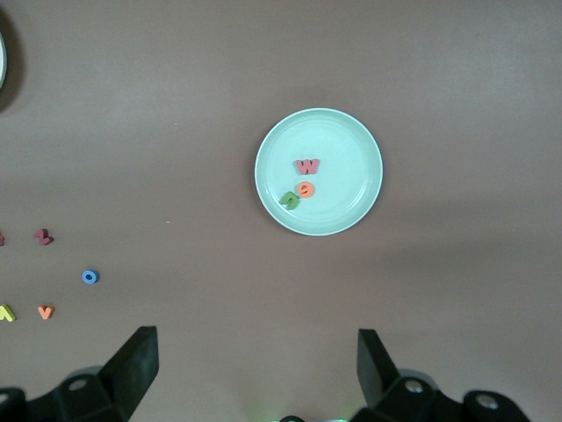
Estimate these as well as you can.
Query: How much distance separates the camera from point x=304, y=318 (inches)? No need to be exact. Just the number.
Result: 24
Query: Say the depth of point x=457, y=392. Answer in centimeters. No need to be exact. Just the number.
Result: 63
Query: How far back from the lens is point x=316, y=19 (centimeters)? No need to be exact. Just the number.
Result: 50
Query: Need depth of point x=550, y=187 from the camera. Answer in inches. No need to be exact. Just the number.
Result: 22
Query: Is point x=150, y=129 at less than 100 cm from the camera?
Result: yes
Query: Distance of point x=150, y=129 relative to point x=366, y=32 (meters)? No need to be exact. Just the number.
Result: 0.37
